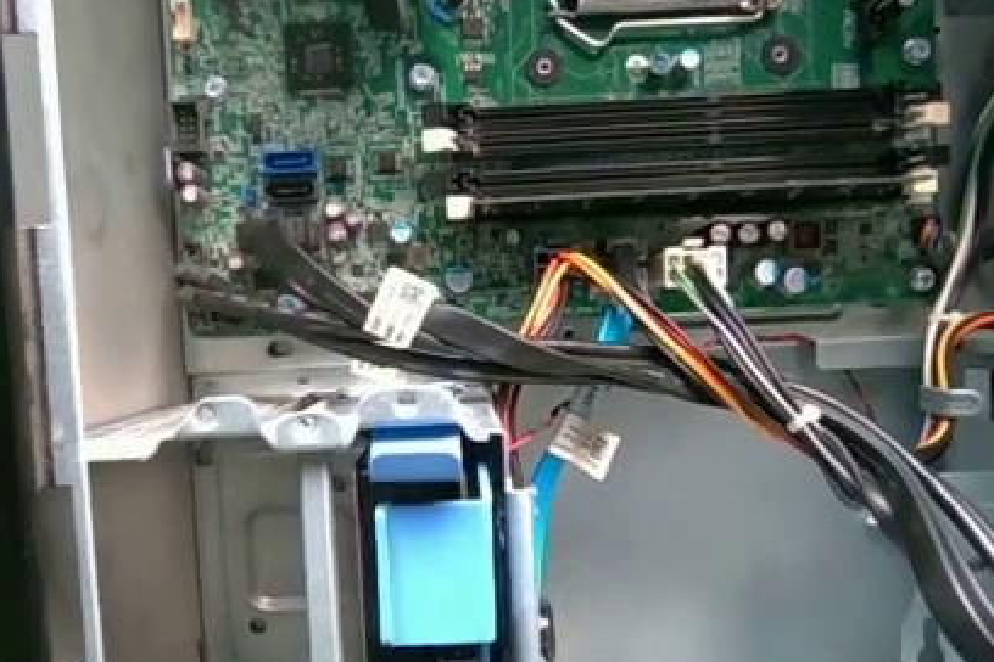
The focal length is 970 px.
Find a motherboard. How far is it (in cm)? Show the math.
Location: (486, 37)
Edge pixels: (169, 59), (936, 59)
Apparent size = 936 - 169 = 767 px
Actual size ≈ 24.4 cm
Distance = focal length * actual size / apparent size = 970 * 24.4 / 767 = 30.9 cm
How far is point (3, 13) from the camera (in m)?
0.156
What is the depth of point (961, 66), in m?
0.314
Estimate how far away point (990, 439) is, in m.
0.274
